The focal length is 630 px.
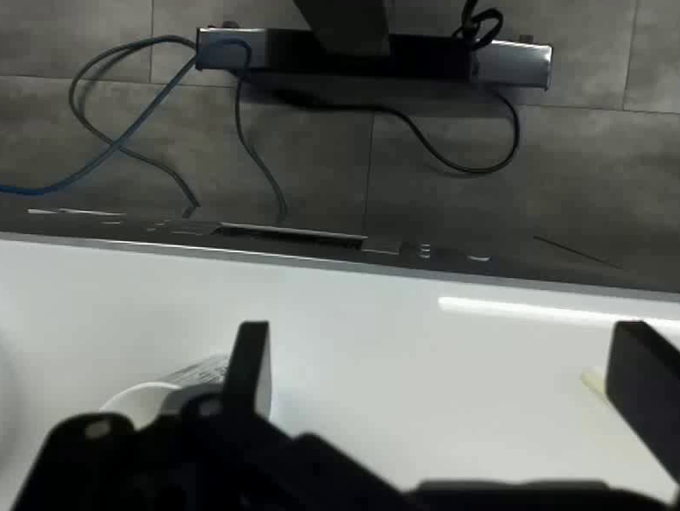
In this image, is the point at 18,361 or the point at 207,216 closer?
the point at 18,361

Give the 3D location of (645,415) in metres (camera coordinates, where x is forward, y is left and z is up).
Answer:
(0.143, -0.069, -0.036)

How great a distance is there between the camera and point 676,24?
1132 mm

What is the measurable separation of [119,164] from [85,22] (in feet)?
0.923

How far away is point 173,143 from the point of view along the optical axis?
124.4 cm

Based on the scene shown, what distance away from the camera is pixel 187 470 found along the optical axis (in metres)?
0.111

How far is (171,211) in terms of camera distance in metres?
1.256

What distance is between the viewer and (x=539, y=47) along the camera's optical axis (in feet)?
3.598

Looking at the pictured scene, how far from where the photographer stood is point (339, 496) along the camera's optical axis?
0.085 metres

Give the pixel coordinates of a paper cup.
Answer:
(160, 392)

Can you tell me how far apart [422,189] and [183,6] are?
0.578 meters

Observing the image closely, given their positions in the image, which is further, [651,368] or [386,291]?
[386,291]

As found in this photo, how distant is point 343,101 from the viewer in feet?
3.961

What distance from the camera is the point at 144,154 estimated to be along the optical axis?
4.117 feet

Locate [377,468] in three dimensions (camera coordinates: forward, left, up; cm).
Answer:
(42.6, -2.6, -14.4)

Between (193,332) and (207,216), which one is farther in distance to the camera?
(207,216)

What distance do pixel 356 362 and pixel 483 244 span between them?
838mm

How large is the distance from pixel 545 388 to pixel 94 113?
44.11 inches
